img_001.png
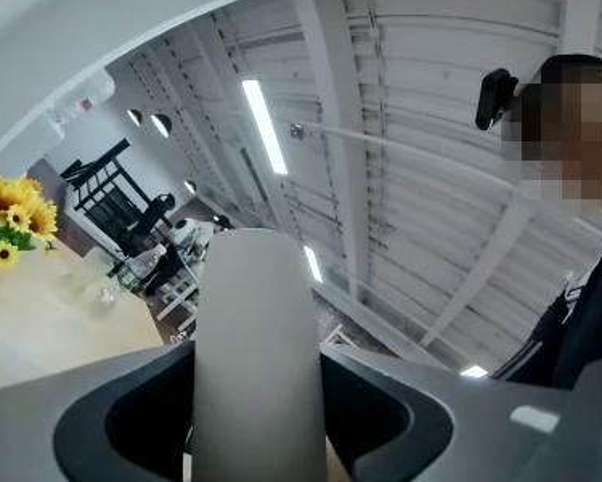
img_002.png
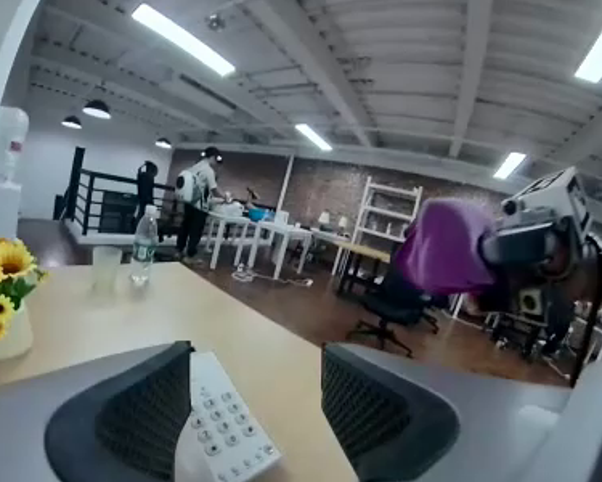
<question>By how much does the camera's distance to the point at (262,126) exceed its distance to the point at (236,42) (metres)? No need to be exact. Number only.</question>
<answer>2.4</answer>
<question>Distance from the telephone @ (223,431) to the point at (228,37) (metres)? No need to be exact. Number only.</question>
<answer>3.6</answer>
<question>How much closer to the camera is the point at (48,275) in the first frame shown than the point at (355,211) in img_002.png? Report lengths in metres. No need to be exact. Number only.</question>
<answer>5.0</answer>
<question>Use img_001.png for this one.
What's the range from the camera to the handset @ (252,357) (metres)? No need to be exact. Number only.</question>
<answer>0.1</answer>
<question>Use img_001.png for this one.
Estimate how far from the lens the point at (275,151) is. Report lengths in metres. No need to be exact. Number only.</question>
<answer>2.7</answer>
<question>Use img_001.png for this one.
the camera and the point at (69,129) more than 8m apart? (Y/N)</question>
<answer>N.</answer>
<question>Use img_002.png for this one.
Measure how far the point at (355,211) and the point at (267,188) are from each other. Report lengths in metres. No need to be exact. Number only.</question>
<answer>2.2</answer>
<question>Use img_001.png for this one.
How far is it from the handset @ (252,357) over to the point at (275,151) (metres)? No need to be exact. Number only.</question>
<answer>2.8</answer>
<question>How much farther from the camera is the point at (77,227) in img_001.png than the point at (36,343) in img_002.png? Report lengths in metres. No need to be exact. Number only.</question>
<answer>2.2</answer>
